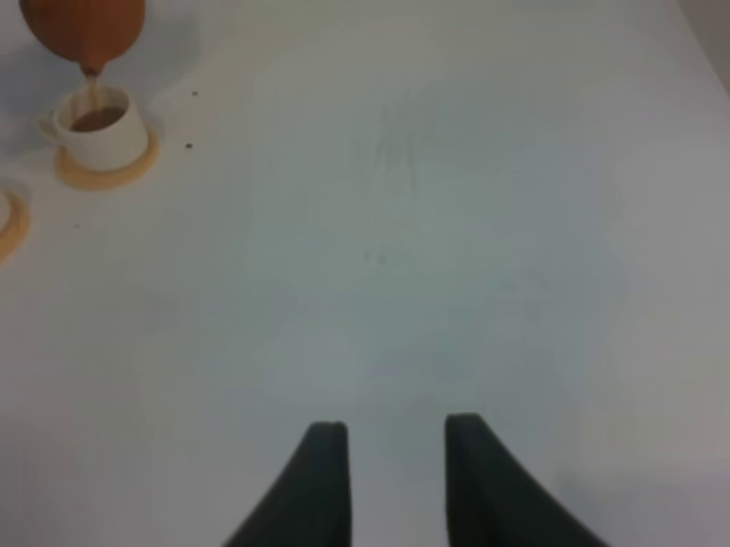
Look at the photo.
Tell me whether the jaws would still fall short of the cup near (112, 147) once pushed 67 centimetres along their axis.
Nope.
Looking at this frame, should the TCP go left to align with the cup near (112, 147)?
Yep.
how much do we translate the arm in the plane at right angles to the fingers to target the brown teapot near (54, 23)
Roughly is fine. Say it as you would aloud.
Twenty centimetres left, then six centimetres up.
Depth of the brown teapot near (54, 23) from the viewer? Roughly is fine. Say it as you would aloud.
Forty-four centimetres.
